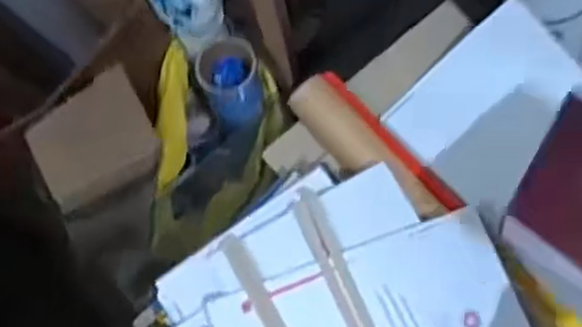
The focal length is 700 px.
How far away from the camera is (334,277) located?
71.4 cm

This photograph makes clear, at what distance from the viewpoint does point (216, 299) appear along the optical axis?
717 mm

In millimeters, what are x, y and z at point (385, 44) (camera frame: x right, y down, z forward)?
(125, -155, 907)

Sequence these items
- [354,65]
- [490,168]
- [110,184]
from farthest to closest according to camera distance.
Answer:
1. [354,65]
2. [490,168]
3. [110,184]

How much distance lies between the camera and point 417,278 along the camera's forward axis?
2.351 feet

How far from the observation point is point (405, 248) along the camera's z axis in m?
0.728

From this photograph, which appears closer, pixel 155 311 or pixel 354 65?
pixel 155 311

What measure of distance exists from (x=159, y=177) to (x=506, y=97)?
0.443m

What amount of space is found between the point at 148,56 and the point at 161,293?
0.295 meters

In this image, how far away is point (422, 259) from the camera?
0.724 meters

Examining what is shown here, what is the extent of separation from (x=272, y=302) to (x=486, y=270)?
22.1 cm

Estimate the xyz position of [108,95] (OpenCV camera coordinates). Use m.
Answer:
(-0.186, -0.070, 0.731)

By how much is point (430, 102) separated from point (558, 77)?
150 mm

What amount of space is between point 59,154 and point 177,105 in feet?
0.623

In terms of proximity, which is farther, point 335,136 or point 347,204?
point 335,136

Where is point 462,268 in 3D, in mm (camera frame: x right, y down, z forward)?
(178, 108, 720)

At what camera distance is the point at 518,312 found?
70.3 centimetres

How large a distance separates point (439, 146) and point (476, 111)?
6.2cm

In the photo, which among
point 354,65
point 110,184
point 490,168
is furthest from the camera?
point 354,65

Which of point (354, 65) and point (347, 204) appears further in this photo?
point (354, 65)

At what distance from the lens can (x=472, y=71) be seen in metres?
0.837

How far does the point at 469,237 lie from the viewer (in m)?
0.733

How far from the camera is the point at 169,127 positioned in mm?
882
